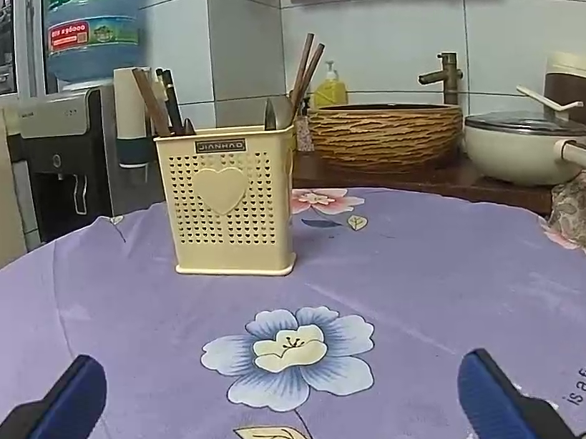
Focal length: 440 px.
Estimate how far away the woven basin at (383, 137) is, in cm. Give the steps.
True span ≈ 15.0 cm
Opposite edges: (386, 104), (386, 173)
Span in pixels = 173 − 104 = 69 px
Depth = focal length × true span / span in pixels = 440 × 15.0 / 69 = 95.7 cm
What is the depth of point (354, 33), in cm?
125.4
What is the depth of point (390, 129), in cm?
88.3
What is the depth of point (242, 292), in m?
0.439
